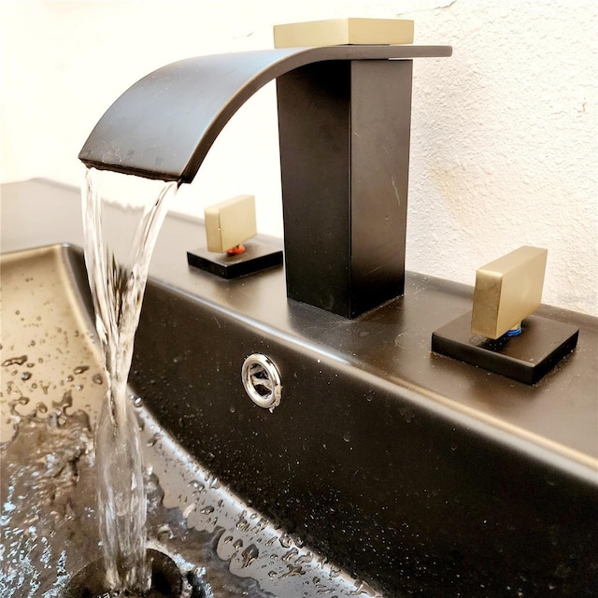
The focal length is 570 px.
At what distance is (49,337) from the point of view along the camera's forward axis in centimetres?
69

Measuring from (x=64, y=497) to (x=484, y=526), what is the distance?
0.40m

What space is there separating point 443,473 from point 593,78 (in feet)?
1.03

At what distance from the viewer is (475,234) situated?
1.75 ft

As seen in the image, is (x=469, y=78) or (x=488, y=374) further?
(x=469, y=78)

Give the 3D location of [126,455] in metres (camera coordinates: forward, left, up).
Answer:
(0.48, 0.15, -0.13)

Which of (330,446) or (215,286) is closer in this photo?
(330,446)

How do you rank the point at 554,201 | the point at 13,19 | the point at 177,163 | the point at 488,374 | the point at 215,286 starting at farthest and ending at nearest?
the point at 13,19
the point at 215,286
the point at 554,201
the point at 488,374
the point at 177,163

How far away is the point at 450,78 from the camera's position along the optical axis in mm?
507

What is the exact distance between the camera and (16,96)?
4.39ft

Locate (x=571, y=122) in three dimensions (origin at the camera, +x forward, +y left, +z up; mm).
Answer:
(446, -214, 139)

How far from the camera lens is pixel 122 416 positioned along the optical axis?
19.2 inches

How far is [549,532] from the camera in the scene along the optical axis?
0.32 m

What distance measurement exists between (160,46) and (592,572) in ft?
2.67

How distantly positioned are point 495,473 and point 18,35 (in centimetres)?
135

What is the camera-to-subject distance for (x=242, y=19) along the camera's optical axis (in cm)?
68

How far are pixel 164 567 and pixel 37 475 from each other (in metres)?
0.19

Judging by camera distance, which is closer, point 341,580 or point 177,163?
point 177,163

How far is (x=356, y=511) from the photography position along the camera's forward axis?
0.43 meters

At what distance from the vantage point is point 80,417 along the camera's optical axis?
64 cm

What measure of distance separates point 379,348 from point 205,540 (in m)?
0.24

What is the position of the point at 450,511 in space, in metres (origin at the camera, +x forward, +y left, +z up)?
(0.36, -0.10, -0.14)

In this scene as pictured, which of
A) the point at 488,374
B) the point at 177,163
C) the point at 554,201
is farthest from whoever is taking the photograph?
the point at 554,201
